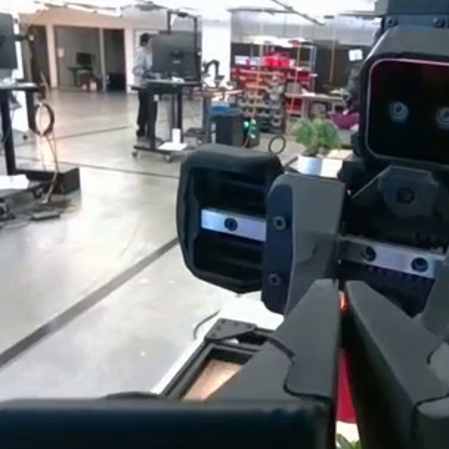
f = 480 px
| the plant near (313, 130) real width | 0.16 m. |
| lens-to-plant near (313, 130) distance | 1.85 m. |
